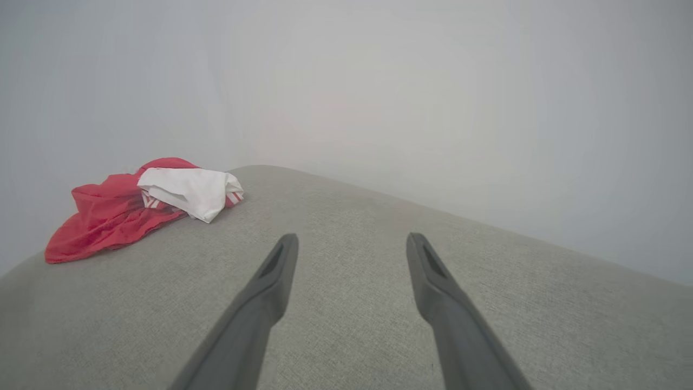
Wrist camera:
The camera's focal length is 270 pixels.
Tell me how far into the scene the point at (417,77) sits, measured from the camera. [inches] Approx. 19.2 inches.
Tell me how far into the scene the point at (242,314) sits, measured from the camera. [inches] Approx. 2.8 inches.
Tell me how far into the scene the point at (340,330) sits, measured from the camera. [inches] Approx. 9.0 inches.
Tell me how far into the scene the point at (138,177) sits, measured from the camera. [inches] Approx. 16.1 inches.
Tell me how far into the scene the point at (82,234) sits, measured from the camera. [inches] Approx. 14.2 inches.
Tell me how far into the scene the point at (641,343) sits, measured from the camera. [inches] Approx. 8.2 inches.
